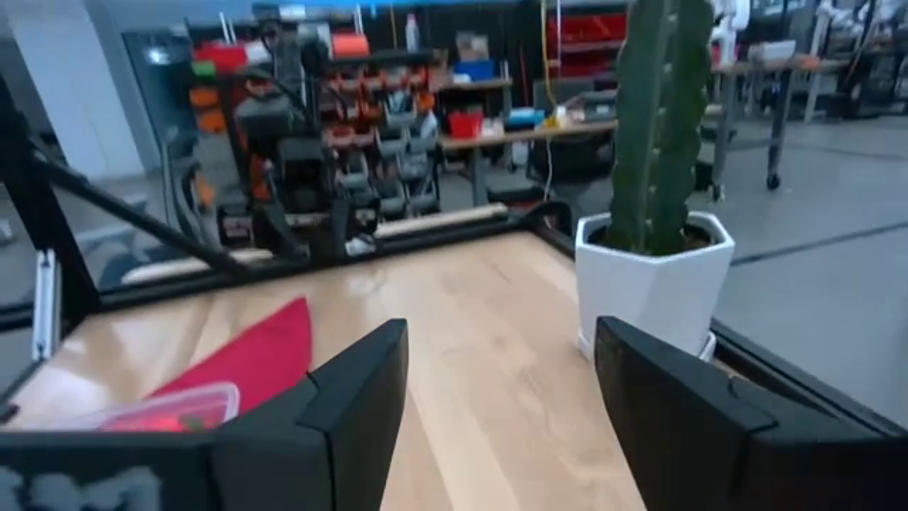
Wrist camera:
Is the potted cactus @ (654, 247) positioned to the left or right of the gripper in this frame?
right

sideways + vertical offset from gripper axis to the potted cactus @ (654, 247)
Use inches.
right: 6.4, down: 3.0

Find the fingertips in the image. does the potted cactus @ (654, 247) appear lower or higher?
higher

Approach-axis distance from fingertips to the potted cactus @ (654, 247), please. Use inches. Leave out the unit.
11.1

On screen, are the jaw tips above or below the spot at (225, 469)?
above

